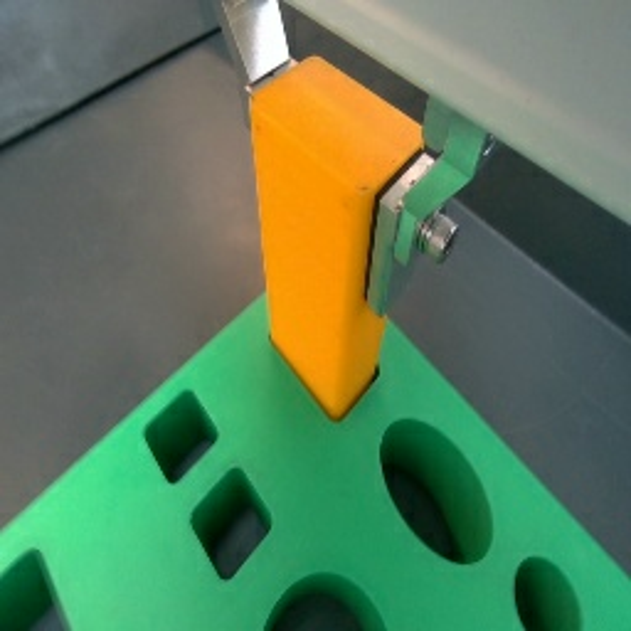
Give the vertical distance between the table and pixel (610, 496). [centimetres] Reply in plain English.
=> Relative to the table, the height of pixel (610, 496) is 0.0 cm.
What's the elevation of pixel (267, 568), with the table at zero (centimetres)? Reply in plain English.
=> Pixel (267, 568) is 5.8 cm above the table.
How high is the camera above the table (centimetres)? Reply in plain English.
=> The camera is 22.2 cm above the table.
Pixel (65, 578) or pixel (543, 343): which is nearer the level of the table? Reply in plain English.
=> Of pixel (65, 578) and pixel (543, 343), pixel (543, 343) is lower.
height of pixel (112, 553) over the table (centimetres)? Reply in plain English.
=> Relative to the table, the height of pixel (112, 553) is 5.8 cm.
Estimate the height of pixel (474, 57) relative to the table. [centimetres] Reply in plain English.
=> Pixel (474, 57) is 18.6 cm above the table.
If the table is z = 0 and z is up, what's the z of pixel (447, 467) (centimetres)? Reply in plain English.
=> Relative to the table, the height of pixel (447, 467) is 4.1 cm.
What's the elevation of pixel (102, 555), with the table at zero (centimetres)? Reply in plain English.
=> Relative to the table, the height of pixel (102, 555) is 5.8 cm.
